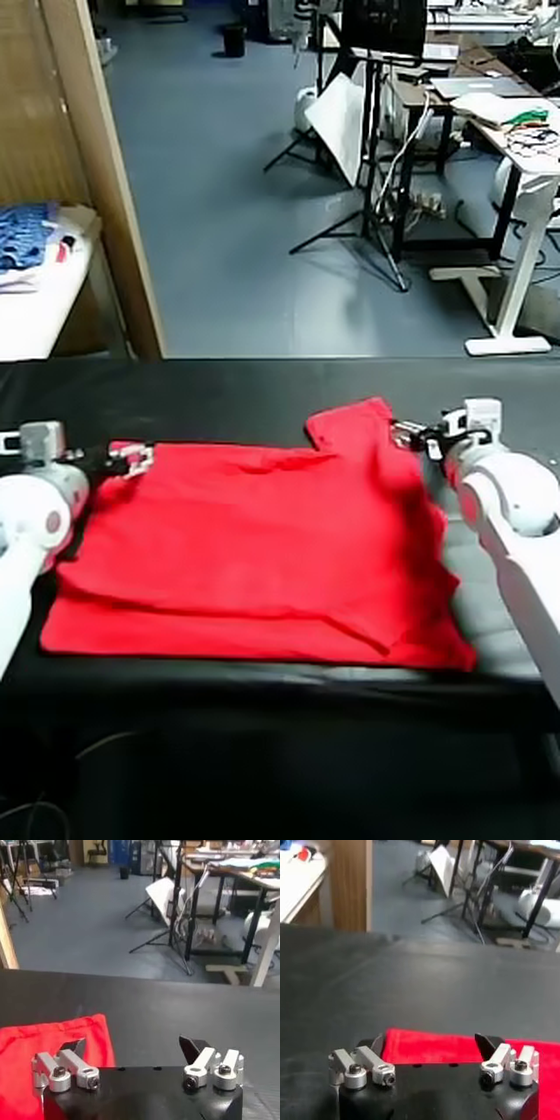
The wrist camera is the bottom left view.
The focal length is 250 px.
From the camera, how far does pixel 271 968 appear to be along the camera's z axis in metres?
2.12

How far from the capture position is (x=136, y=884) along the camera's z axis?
15.904ft

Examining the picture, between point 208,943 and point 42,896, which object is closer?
point 208,943

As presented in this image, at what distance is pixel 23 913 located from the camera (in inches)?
122.79

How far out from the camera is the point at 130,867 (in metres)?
5.85

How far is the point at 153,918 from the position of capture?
3173mm

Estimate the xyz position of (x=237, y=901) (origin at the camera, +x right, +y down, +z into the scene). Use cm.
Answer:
(129.5, -104.8, 344.5)

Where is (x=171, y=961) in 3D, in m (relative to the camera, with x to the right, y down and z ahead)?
(0.269, -0.162, 2.210)

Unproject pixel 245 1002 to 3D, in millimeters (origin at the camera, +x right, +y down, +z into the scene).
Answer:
(154, 33, 379)

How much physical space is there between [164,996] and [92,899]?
3.89 metres

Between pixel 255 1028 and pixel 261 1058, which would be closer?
pixel 261 1058

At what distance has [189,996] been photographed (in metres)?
0.39

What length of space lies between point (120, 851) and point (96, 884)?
207.6 centimetres

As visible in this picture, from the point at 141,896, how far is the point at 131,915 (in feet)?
3.17

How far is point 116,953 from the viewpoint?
234.0 cm

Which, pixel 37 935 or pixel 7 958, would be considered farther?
pixel 37 935

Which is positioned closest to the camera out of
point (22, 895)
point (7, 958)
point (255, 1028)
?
point (255, 1028)

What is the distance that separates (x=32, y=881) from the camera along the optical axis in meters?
4.41

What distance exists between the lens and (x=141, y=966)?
2.13 m

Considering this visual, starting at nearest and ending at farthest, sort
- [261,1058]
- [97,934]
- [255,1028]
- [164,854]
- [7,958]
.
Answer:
[261,1058] → [255,1028] → [7,958] → [97,934] → [164,854]

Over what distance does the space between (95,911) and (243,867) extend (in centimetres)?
232.7

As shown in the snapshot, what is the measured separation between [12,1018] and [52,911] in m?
3.40

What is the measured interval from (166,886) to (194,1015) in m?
2.94
